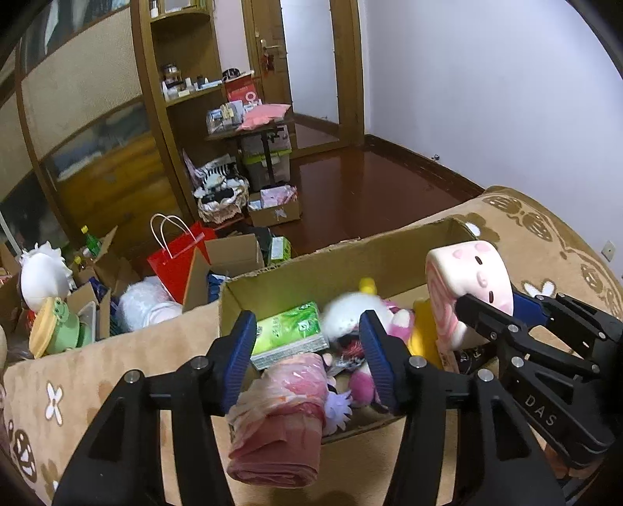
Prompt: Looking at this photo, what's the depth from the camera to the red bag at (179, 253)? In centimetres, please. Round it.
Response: 64 cm, roughly.

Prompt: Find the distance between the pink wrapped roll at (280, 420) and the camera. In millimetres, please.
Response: About 99 mm.

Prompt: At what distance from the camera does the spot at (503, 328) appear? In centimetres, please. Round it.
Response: About 9 cm from the camera.

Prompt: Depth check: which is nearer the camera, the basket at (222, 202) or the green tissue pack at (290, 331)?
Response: That's the green tissue pack.

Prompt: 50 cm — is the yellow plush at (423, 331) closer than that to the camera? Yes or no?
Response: Yes

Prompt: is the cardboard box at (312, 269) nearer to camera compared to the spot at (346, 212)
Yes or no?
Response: Yes

